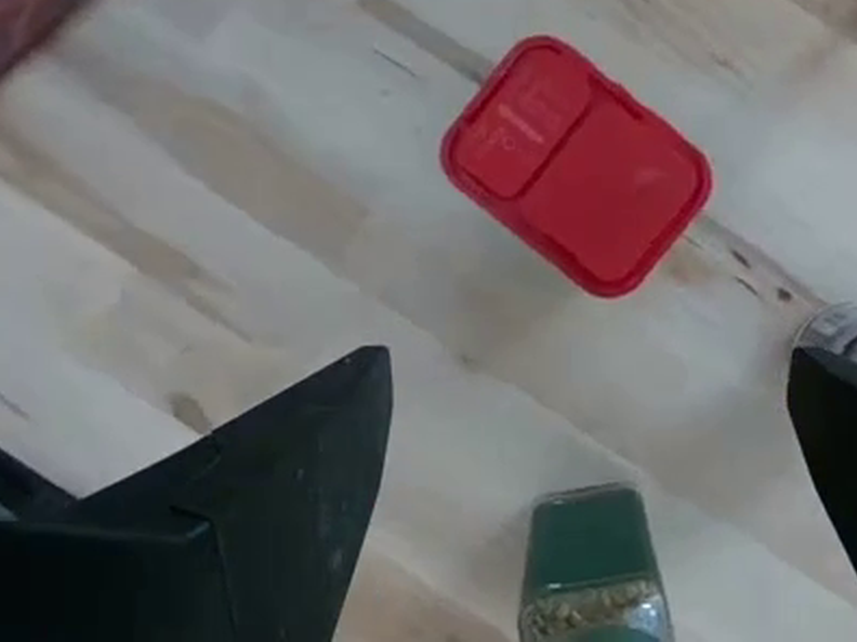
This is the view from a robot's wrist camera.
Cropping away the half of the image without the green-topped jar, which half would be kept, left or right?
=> Right
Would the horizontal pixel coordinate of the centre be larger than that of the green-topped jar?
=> No
